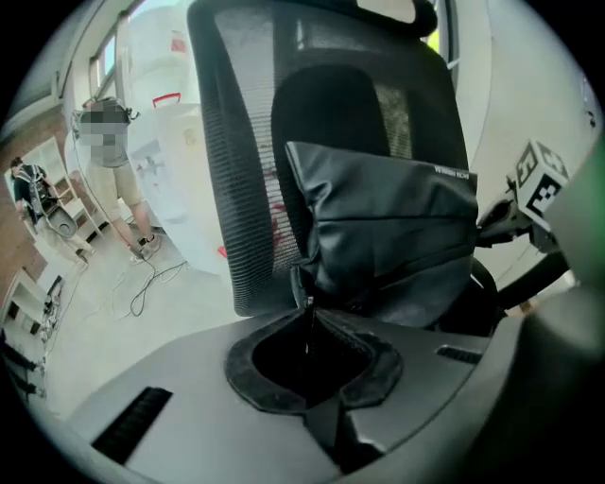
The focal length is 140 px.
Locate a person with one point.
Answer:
(112, 169)

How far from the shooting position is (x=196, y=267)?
2.421 feet

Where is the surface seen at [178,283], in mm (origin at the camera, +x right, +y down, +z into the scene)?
(-803, 268, 712)

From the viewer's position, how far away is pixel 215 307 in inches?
23.84

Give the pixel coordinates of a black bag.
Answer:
(388, 237)

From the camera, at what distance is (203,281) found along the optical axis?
71.1cm

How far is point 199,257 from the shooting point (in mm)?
646

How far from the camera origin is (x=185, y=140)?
343 millimetres

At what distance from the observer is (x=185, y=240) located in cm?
57.0

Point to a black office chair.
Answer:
(235, 162)

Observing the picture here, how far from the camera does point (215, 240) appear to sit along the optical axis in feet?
1.95

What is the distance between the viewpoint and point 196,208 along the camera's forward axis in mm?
472
